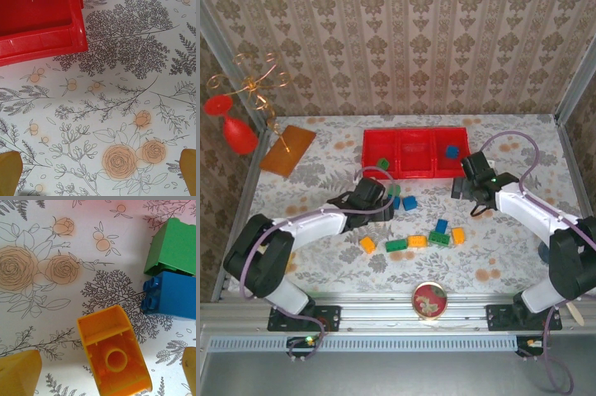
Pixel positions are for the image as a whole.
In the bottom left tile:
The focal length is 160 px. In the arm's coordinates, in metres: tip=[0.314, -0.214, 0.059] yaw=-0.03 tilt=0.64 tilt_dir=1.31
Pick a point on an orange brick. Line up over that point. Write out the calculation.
Orange brick: pixel (113, 357)
Spot straight below the gripper: (110, 355)
Offset right in the picture ≈ 0.003 m
Offset up in the picture ≈ -0.002 m
Picture right, in the arm's axes = (cos(yaw), sin(yaw)) = (cos(-0.03), sin(-0.03)) = (1.000, -0.030)
Picture up, in the arm's axes = (-sin(yaw), cos(yaw)) = (0.030, 1.000)
Move = offset right × picture right + offset up × picture up = 0.003 × (1.000, -0.030) + (-0.002) × (0.030, 1.000) = (0.003, -0.002) m
Target = tip + move = (0.314, -0.214) + (0.003, -0.002) = (0.317, -0.216) m
Distance to move = √(0.003² + (-0.002)²) = 0.004 m
Already lined up (within 0.02 m)? 0.004 < 0.02, so yes
